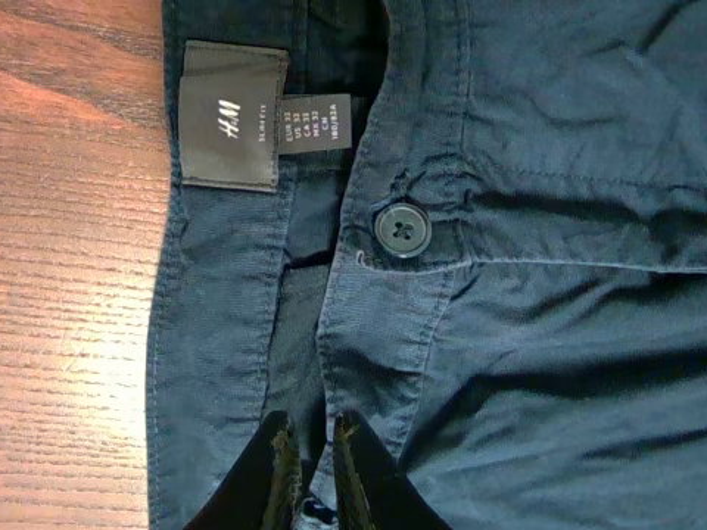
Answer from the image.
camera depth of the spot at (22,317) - 5.7 in
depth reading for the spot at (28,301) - 5.6 in
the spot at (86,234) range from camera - 5.6 in
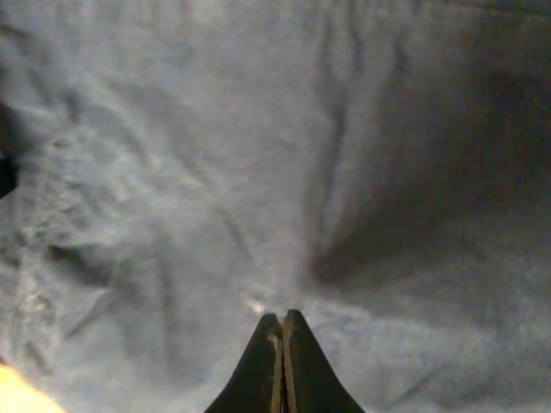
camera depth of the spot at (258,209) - 5.7 in
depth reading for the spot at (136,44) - 5.8 in
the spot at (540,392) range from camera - 4.7 in
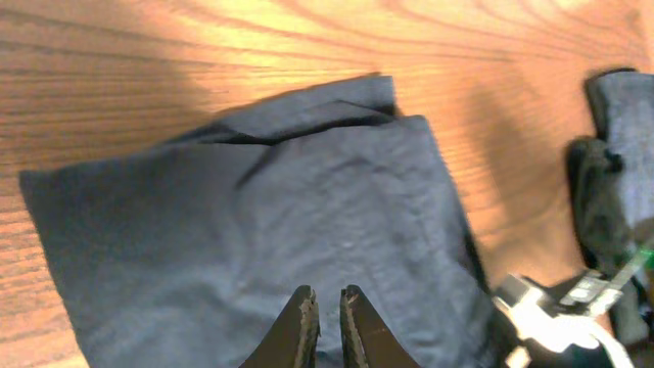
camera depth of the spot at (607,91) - 18.8 in
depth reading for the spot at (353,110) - 9.9 in
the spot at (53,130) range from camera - 6.2 in
